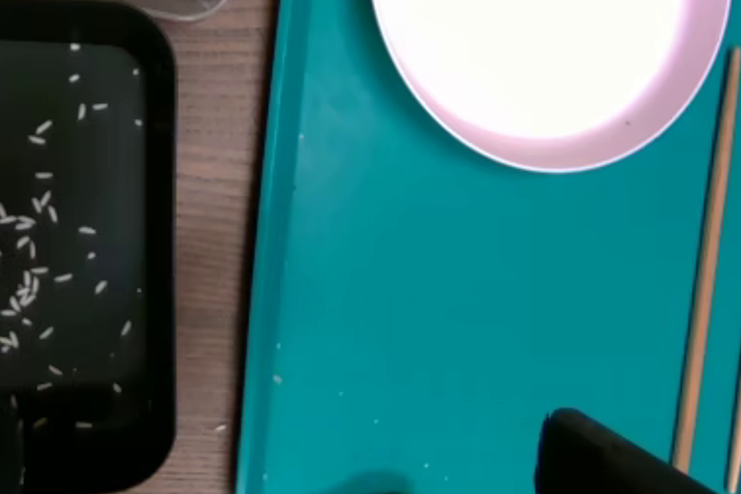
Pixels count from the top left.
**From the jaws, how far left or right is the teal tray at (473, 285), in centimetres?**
right by 9.4

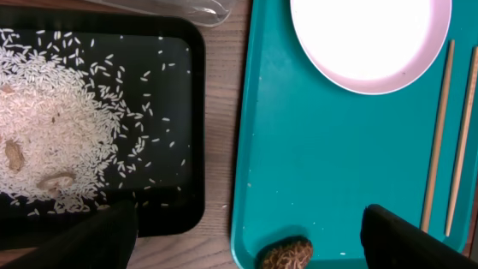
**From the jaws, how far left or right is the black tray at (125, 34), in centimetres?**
left by 11.4

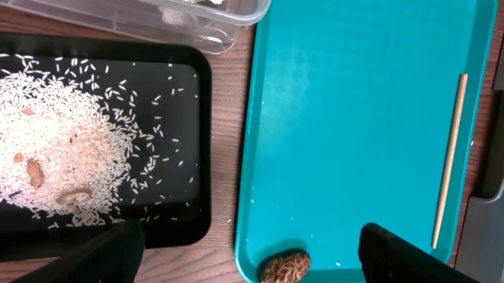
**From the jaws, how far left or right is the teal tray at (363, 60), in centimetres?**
right by 13.2

